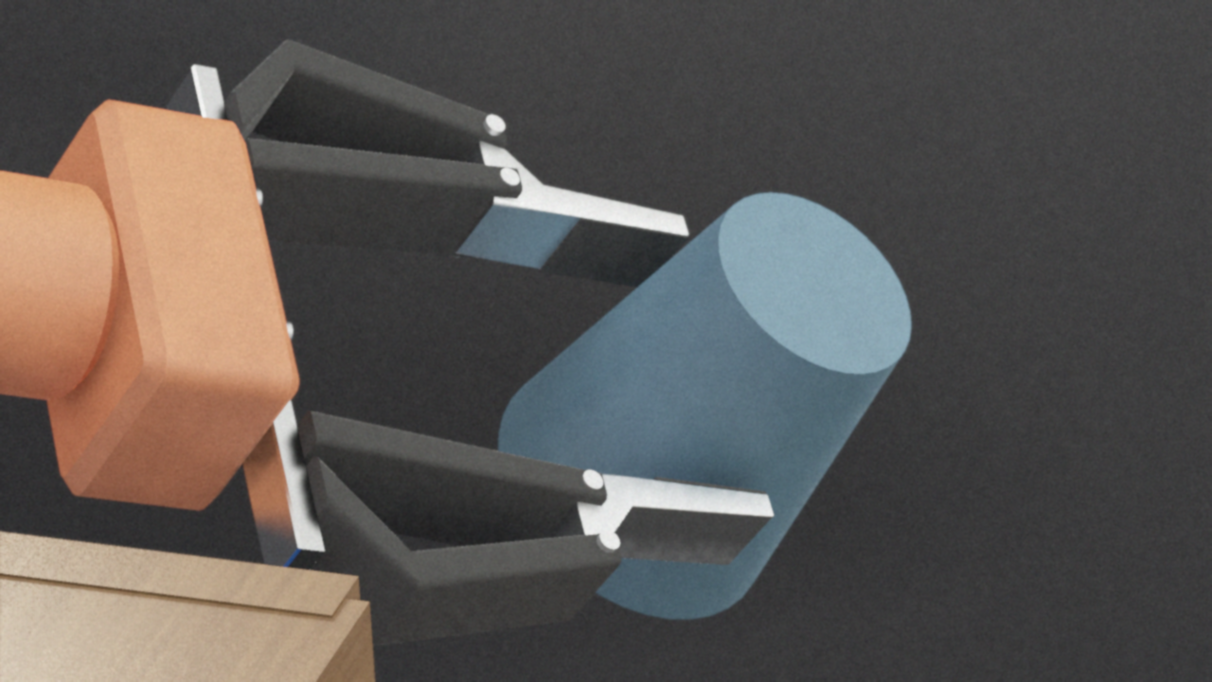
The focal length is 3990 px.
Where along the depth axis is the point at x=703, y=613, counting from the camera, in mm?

889

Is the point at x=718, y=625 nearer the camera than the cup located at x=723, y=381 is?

no

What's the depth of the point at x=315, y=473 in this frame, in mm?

787

